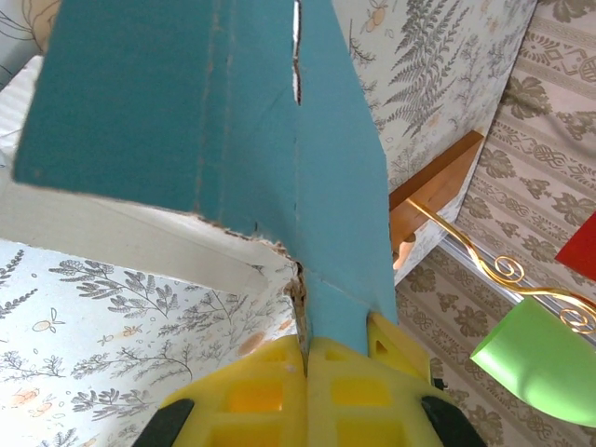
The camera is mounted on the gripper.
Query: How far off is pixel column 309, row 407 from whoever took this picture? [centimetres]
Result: Approximately 6.1 cm.
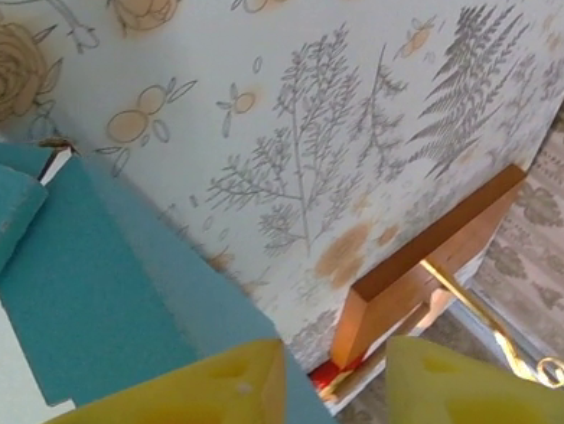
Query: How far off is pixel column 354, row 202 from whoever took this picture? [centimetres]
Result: Approximately 31.0 cm.
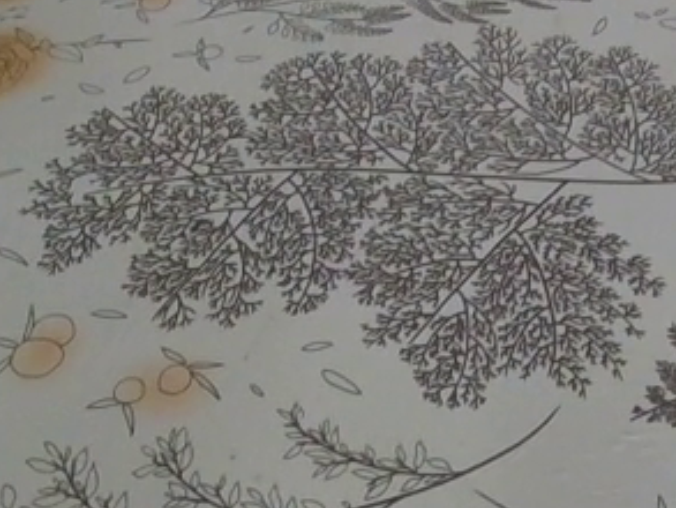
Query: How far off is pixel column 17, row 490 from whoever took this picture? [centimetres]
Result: Approximately 17.6 cm.
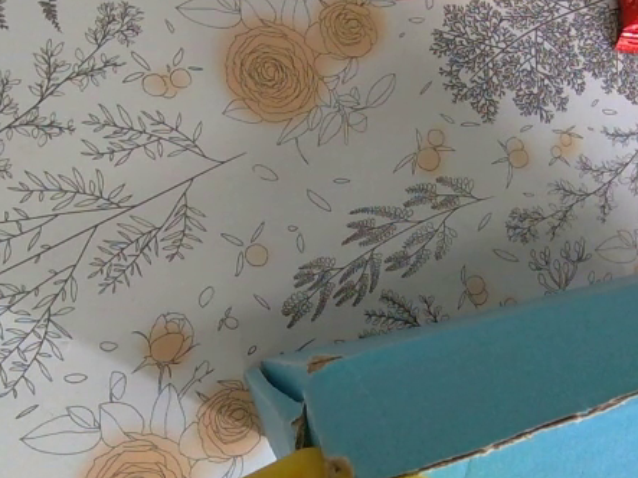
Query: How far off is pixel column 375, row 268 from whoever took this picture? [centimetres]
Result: Approximately 23.8 cm.
